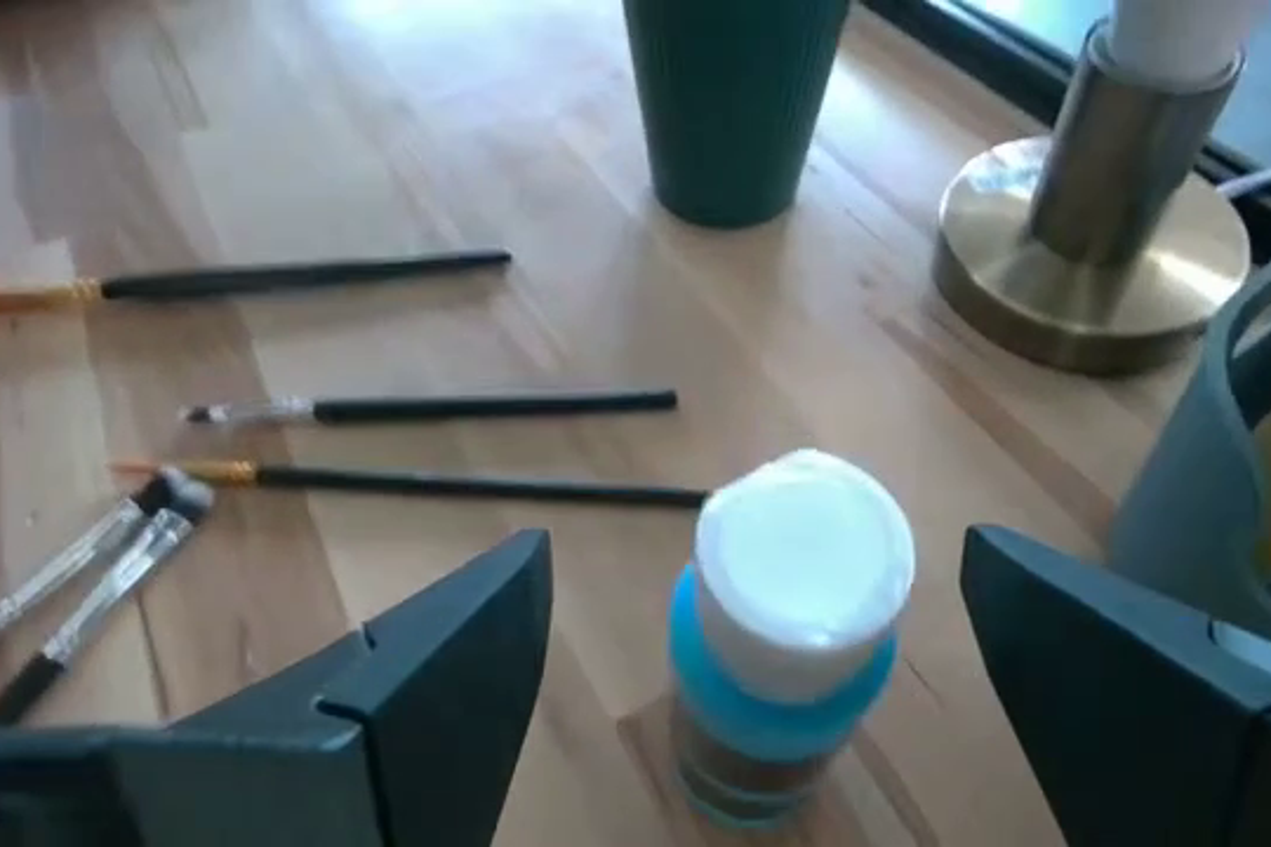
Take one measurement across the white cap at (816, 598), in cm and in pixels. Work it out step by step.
Real size ≈ 2.7 cm
Endpoints: (748, 476), (856, 670)
Size in pixels = √((856 − 748)² + (670 − 476)²) = 222 px
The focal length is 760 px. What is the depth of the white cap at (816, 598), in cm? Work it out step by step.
Distance = focal length × real size ÷ size in pixels = 760 × 2.7 ÷ 222 = 9.2 cm
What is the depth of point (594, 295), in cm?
25.6
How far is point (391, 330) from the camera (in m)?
0.24
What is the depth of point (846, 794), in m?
0.17
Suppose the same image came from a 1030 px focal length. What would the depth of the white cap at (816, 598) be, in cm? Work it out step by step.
Distance = focal length × real size ÷ size in pixels = 1030 × 2.7 ÷ 222 = 12.5 cm
